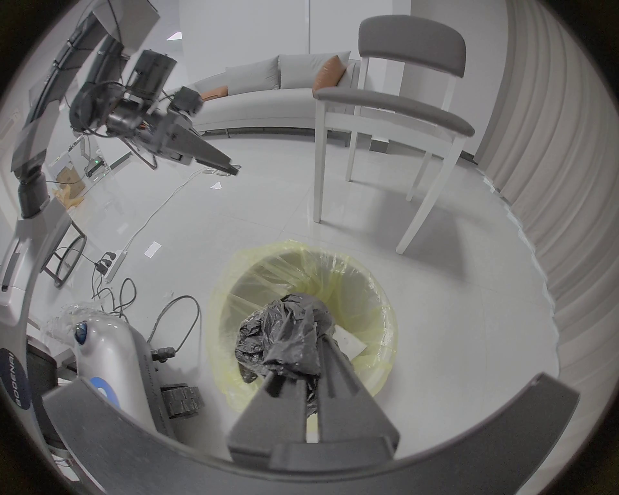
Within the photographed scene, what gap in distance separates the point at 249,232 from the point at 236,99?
1369 millimetres

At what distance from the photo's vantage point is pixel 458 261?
1.715ft

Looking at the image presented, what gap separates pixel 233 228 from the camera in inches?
24.91

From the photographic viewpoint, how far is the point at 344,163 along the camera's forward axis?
39.05 inches

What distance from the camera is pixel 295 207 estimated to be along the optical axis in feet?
2.339

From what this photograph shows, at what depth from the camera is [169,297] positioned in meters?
0.440

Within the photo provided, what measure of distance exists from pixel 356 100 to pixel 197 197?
87.9cm

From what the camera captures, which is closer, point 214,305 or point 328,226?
point 214,305

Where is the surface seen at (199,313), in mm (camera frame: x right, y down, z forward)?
(-322, 194, 421)

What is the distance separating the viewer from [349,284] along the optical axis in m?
0.242

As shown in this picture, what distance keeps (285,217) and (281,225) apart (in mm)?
52

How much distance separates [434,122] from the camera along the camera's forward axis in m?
0.232

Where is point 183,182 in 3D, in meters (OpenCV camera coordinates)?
(-0.843, -0.439, 0.919)

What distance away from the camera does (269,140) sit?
131.7 cm

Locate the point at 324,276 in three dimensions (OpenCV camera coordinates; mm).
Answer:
(25, 44, 254)

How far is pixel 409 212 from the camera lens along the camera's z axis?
2.285 ft

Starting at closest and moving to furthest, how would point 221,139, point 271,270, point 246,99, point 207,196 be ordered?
point 271,270, point 207,196, point 246,99, point 221,139

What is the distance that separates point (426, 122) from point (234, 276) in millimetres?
473

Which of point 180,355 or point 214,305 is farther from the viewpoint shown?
point 180,355

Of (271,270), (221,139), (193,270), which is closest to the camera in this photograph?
(271,270)

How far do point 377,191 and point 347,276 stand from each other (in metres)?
0.709

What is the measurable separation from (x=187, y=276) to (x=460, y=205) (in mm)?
1389

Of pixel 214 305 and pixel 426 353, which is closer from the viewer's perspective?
pixel 214 305
